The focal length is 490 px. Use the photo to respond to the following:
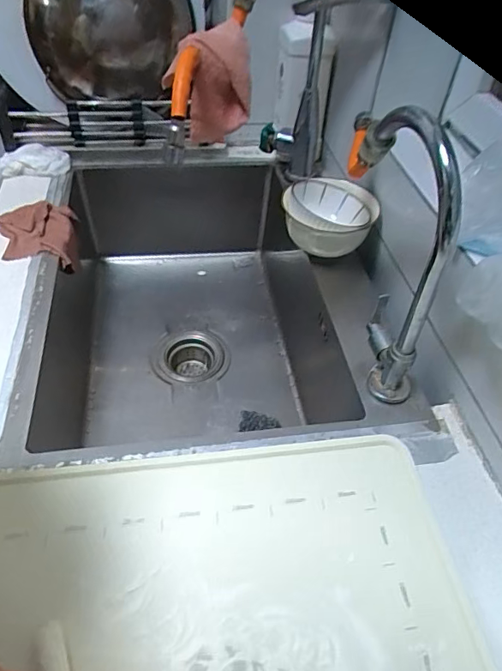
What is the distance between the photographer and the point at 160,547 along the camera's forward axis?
1.404 feet

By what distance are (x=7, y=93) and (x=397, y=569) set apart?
888 mm

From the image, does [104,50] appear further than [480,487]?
Yes

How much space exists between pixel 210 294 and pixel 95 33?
0.455 meters

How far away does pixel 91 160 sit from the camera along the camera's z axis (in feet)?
2.784

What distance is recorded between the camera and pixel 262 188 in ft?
3.239

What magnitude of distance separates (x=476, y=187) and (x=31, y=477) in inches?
19.85

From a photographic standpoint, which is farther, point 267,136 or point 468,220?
point 267,136

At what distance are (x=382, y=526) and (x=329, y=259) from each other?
39.1 cm

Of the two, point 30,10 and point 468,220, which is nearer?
point 468,220

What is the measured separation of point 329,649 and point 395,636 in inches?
2.15

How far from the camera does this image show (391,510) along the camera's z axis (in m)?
0.461

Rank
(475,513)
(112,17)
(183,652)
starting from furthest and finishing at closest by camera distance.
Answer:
(112,17)
(475,513)
(183,652)

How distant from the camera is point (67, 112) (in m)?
0.802

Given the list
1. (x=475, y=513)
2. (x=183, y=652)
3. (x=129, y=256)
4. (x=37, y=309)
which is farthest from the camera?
(x=129, y=256)

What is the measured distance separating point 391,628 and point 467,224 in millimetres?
376

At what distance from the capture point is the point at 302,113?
88.1 centimetres

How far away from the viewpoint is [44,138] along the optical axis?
0.830 m

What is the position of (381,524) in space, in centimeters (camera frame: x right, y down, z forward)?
(12.0, 17.4, 45.3)

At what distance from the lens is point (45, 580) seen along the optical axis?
1.308 ft

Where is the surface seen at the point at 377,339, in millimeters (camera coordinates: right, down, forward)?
(141, 4, 549)

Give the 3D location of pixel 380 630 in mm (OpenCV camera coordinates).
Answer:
(104, 235, 391)

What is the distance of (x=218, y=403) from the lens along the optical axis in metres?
0.762
